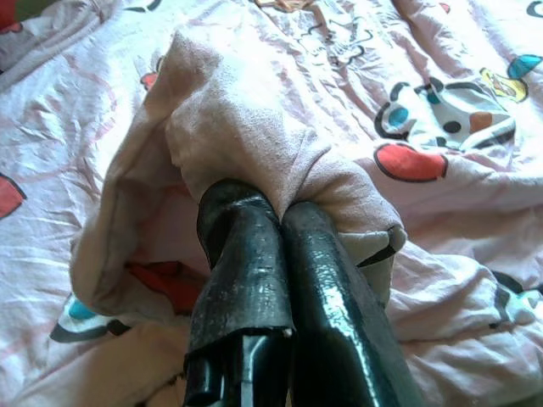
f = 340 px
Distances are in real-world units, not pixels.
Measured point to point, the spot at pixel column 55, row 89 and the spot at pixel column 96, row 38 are 12.5 cm apart.
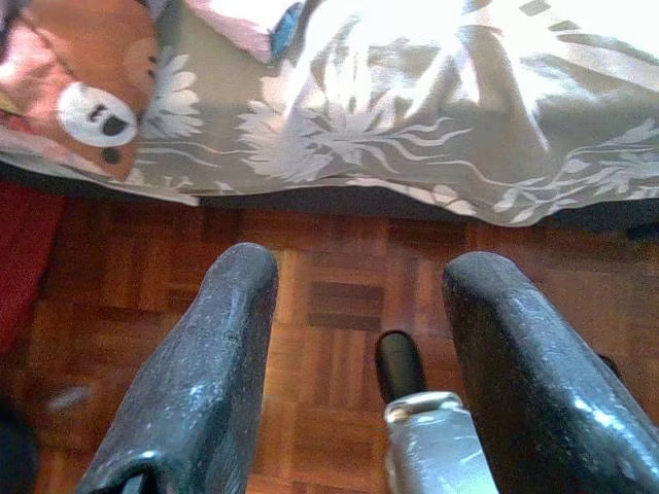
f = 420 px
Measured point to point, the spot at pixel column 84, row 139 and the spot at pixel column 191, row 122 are 8.1 cm apart.
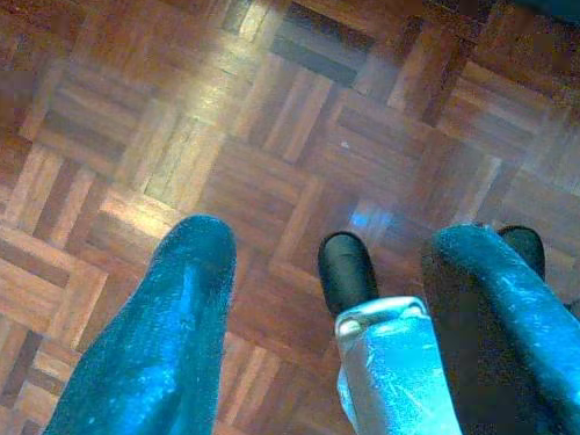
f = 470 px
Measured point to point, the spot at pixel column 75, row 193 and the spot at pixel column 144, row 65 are 20.8 cm apart.
